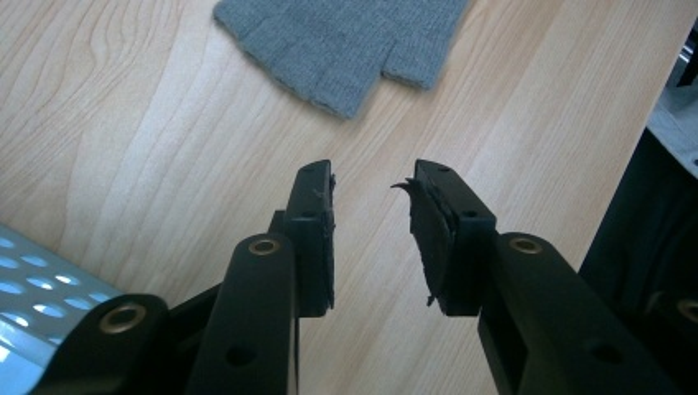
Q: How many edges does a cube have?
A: A cube has 12 edges.
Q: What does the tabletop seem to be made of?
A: It seems to be made of light wood or a wood-look laminate.
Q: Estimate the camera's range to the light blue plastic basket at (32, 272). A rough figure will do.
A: Maybe 13 centimetres.
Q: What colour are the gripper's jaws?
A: Black
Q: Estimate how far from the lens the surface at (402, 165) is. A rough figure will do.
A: About 19 centimetres from the camera.
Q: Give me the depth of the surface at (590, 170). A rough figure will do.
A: Estimated at 21 centimetres.
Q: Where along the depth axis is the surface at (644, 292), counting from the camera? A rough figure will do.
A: The camera is 21 centimetres from the surface at (644, 292).
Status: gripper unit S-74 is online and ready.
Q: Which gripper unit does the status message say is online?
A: The gripper unit that is online is S-74.
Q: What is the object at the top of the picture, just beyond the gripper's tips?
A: It is a knitted fingerless glove.
